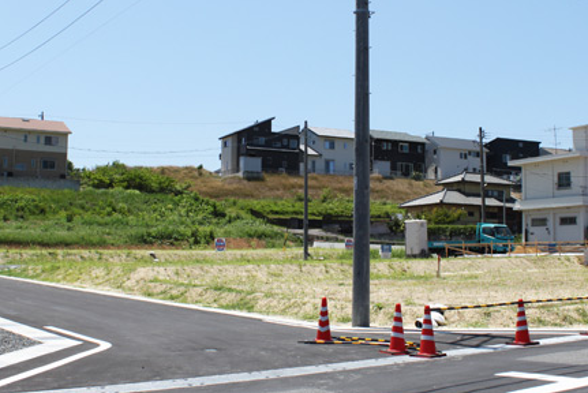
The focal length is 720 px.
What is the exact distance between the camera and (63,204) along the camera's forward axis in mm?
63681

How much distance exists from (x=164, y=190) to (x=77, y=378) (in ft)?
222

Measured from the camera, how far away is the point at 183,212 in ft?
215

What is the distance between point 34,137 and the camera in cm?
7610

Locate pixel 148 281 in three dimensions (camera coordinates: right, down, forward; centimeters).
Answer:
(-534, 312, 2633)

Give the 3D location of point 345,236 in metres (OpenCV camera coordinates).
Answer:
(4.62, 3.59, 63.87)

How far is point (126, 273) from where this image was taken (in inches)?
1128

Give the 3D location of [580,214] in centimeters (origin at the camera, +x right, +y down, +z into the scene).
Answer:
(2106, 136, 5249)

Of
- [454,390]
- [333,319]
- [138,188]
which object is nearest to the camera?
[454,390]

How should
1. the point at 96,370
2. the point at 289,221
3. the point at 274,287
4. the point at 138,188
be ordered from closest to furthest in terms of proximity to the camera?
the point at 96,370
the point at 274,287
the point at 289,221
the point at 138,188

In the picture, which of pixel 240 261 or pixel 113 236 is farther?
pixel 113 236

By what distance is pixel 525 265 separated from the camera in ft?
123

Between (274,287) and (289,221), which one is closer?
(274,287)

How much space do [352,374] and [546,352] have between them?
397cm

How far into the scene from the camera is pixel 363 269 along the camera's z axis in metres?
15.8

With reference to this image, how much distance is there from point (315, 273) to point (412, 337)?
17.9 meters

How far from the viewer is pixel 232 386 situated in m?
9.56

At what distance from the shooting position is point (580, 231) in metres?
52.4

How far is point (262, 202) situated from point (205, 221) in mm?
9255

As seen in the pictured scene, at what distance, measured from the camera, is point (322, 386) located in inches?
370

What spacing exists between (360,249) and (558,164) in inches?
1672

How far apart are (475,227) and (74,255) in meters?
33.6

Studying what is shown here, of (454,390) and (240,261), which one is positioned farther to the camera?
(240,261)
